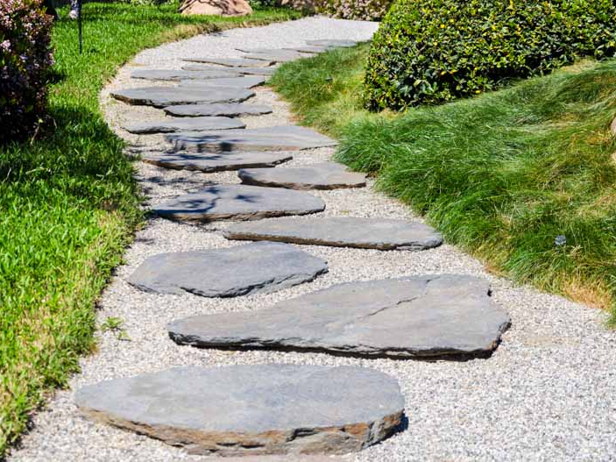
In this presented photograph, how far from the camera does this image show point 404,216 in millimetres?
4733

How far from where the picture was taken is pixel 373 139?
18.4ft

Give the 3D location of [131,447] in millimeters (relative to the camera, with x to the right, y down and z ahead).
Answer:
(-515, 632, 2376)

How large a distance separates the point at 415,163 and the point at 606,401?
8.04ft

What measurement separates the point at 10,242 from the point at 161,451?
1.64m

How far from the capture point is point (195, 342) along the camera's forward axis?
3.03 meters

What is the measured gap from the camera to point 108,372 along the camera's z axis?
2807 mm

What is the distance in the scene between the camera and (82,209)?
13.6 feet

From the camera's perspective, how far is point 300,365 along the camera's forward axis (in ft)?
9.36

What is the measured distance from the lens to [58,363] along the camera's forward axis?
2712 mm

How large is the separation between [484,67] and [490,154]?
1.81 meters

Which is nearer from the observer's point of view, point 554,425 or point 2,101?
point 554,425

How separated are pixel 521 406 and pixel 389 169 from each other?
2638mm

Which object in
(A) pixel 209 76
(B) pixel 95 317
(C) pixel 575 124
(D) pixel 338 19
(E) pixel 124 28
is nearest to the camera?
(B) pixel 95 317

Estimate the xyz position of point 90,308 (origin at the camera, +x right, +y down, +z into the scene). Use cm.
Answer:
(-85, 30, 316)

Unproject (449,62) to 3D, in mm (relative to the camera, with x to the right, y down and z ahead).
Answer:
(1118, -1334, 6494)

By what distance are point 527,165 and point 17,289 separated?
2.87 metres

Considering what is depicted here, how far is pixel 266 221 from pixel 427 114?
6.29 ft

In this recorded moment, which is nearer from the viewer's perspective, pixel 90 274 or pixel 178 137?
pixel 90 274

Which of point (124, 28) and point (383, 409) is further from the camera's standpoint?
point (124, 28)

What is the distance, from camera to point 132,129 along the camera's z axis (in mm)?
6418

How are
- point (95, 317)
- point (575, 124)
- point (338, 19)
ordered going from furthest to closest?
point (338, 19) > point (575, 124) > point (95, 317)

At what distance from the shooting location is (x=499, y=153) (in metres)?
4.94
